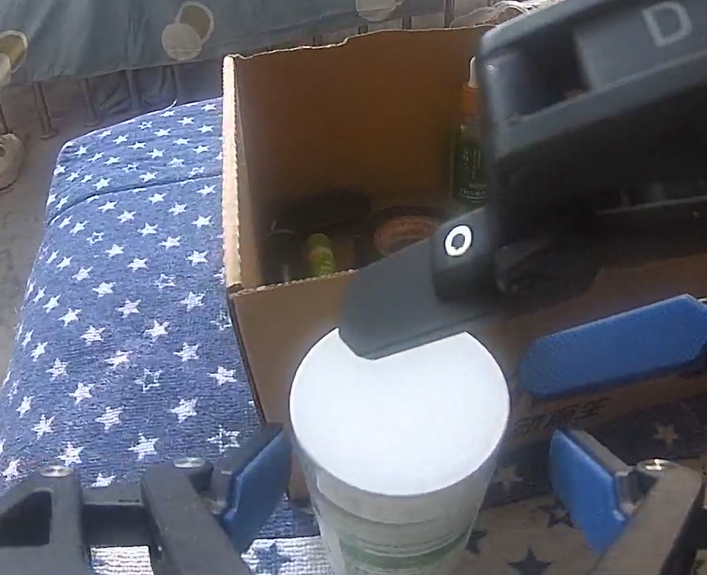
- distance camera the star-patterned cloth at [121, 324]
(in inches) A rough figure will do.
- 13 in
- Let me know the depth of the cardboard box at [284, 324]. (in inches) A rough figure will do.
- 8 in
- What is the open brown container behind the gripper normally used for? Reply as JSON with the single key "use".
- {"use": "storing or shipping items"}
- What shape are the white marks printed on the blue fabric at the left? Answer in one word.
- Stars
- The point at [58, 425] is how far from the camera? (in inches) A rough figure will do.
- 11 in
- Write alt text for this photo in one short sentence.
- Blue-padded gripper jaws around a white-topped container in front of an open cardboard box on starry fabric.
